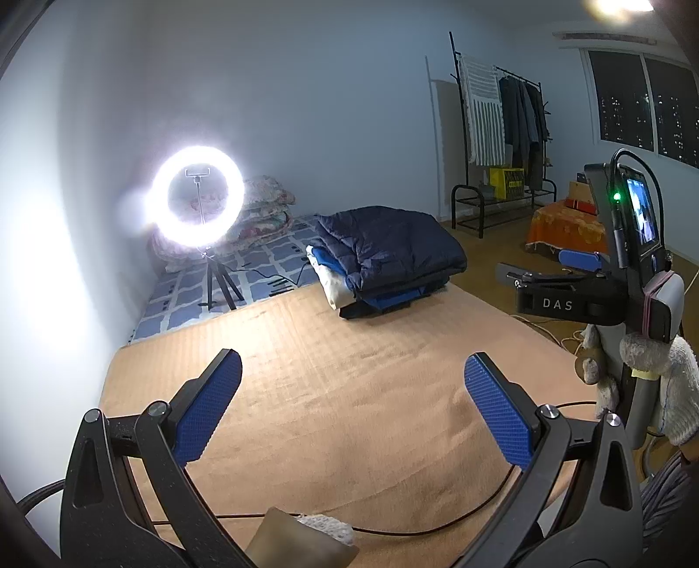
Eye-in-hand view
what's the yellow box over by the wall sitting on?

The lower shelf of the clothes rack

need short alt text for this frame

A gripper's view of a bedroom at night, with folded bedding on a bed and a lit ring light behind it.

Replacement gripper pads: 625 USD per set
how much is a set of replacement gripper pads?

A set of replacement gripper pads costs 625 USD.

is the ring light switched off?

No, the ring light is on and glowing brightly.

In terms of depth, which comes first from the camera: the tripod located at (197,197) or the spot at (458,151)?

The tripod located at (197,197).

